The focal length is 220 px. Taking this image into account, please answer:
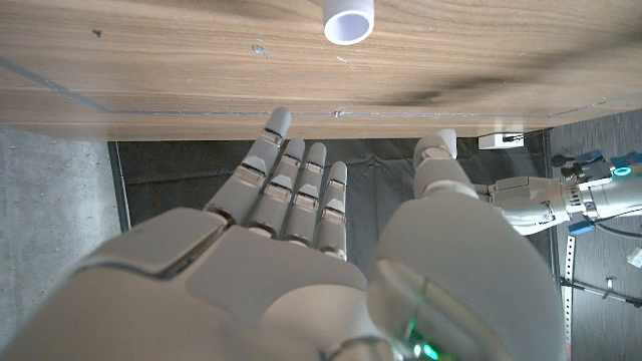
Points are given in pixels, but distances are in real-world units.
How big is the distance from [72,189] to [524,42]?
36.66 inches

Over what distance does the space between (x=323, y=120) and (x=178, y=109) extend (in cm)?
28.9

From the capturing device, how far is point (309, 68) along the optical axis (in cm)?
28.4

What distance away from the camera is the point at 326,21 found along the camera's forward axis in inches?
5.51

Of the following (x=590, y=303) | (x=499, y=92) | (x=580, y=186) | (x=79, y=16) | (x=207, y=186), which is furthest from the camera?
(x=590, y=303)

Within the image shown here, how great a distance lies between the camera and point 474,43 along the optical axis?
251 millimetres

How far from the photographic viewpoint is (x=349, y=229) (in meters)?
0.764

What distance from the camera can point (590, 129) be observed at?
1.485m

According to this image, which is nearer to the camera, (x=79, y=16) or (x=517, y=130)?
(x=79, y=16)

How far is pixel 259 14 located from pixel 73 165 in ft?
2.306

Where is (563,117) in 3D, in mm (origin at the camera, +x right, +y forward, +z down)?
(694, 649, -190)

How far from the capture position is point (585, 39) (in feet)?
0.845

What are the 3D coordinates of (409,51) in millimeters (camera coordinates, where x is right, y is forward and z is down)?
(99, 259, -147)

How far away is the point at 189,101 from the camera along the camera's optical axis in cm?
36.3

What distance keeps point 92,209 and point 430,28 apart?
2.859 feet

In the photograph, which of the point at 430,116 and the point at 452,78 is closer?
the point at 452,78

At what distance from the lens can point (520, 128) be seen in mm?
767

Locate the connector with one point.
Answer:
(349, 20)
